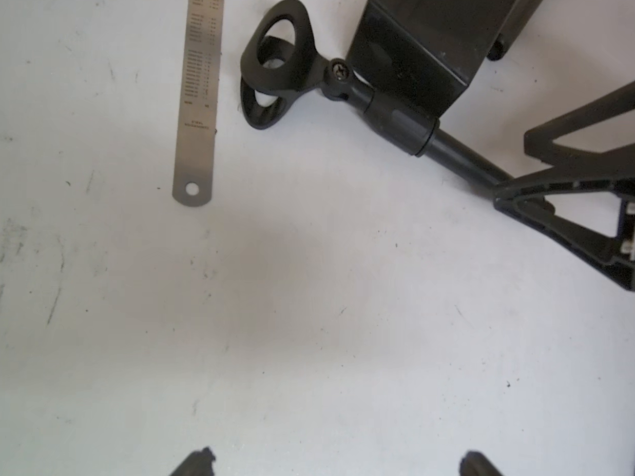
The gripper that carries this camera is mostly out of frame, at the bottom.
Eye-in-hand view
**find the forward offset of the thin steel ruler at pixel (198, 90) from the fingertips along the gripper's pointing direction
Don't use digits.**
One hundred fifty-two millimetres.

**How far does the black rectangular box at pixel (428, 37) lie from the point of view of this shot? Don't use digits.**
One hundred eighty-five millimetres.

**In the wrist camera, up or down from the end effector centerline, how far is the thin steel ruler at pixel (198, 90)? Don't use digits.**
Eighty-eight millimetres up.

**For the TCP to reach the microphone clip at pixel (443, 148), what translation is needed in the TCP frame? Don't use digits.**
Sixty-five millimetres right, then fifty-eight millimetres up, then one hundred fifty-nine millimetres forward.

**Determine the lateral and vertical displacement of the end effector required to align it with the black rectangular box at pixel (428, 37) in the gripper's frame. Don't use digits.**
Forty-nine millimetres right, then one hundred twelve millimetres up.

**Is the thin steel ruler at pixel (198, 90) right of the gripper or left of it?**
Left.

